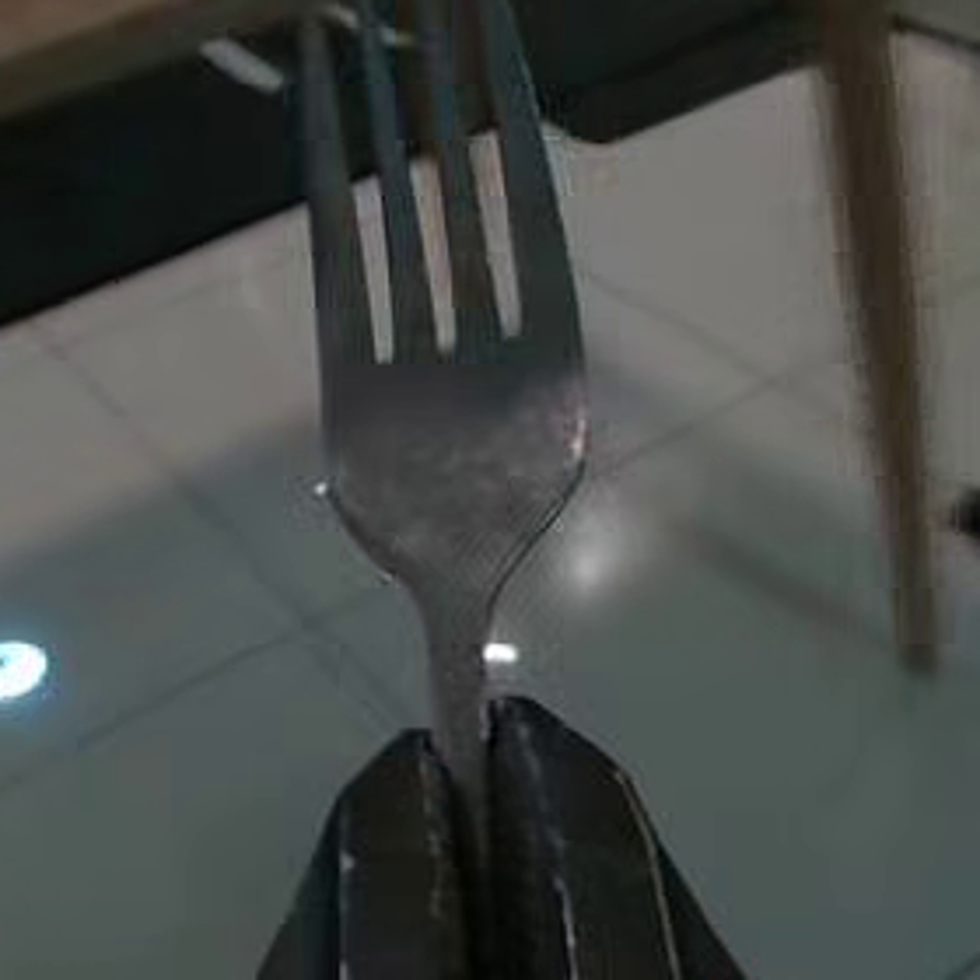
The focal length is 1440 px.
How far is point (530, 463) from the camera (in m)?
0.121
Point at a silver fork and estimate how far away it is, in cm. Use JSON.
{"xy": [453, 446], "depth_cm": 12.4}
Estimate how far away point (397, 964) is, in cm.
7.6
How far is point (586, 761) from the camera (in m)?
0.094
